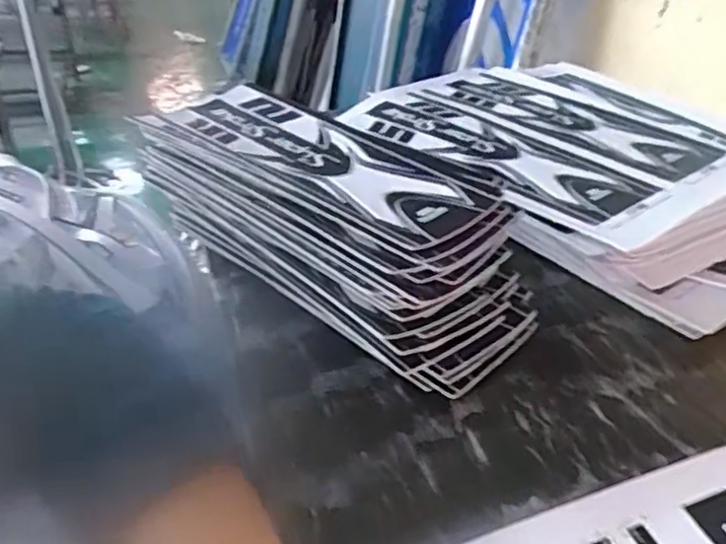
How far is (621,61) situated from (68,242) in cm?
123.5

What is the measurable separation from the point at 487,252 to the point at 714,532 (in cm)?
18.4

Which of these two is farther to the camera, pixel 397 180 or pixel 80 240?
pixel 80 240

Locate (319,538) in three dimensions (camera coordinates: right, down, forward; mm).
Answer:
(-20, 120, 297)

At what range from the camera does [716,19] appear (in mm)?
1147

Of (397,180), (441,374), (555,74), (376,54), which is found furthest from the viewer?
(376,54)

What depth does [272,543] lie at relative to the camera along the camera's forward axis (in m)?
0.24

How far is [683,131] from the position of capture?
568 mm

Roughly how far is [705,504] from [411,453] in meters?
0.14

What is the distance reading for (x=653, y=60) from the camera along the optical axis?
52.32 inches

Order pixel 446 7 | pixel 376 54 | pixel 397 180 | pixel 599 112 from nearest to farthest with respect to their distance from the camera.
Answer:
1. pixel 397 180
2. pixel 599 112
3. pixel 446 7
4. pixel 376 54

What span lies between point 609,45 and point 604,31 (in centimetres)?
3.7

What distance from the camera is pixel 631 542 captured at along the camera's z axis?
0.962 ft

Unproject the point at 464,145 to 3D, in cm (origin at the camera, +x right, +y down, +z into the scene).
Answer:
(8.4, -10.4, 53.8)

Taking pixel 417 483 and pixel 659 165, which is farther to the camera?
pixel 659 165

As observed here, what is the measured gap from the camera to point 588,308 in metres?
0.45

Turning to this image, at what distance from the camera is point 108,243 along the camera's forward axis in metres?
0.63

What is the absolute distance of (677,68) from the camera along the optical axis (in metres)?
1.26

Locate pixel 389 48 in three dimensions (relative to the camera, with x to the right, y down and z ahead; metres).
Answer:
(0.092, -0.771, 2.268)

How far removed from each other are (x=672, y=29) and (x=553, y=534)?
127.1 centimetres

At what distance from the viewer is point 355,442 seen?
1.124ft

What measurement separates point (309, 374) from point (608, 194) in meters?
0.25

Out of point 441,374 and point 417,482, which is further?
point 441,374
